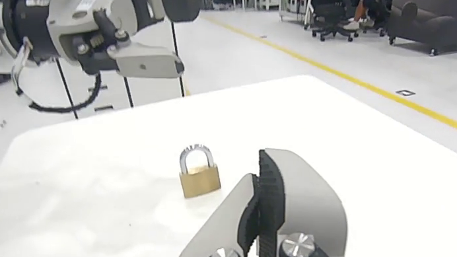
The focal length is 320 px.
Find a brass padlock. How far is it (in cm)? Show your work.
Pixel: (203, 179)
Opposite edges: (179, 174), (216, 165)
Span in the image = √((216 − 179)² + (174 − 165)²) = 38 px
Real span ≈ 4.3 cm
Distance = focal length × real span / span in the image = 320 × 4.3 / 38 = 36.2 cm
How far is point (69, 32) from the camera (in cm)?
23.7
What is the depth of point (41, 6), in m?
0.24
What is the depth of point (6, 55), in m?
0.26
